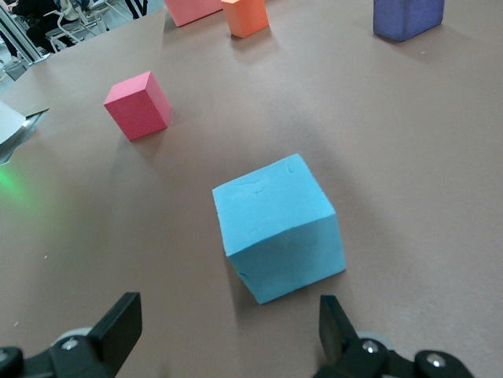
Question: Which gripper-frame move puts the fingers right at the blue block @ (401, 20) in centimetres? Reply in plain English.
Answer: Should be 19 cm to the right, 24 cm up and 23 cm forward.

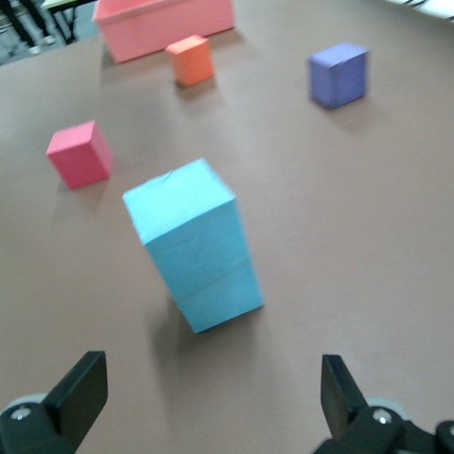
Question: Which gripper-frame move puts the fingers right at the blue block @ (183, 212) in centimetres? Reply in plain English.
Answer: Should be 2 cm to the left, 6 cm up and 7 cm forward.

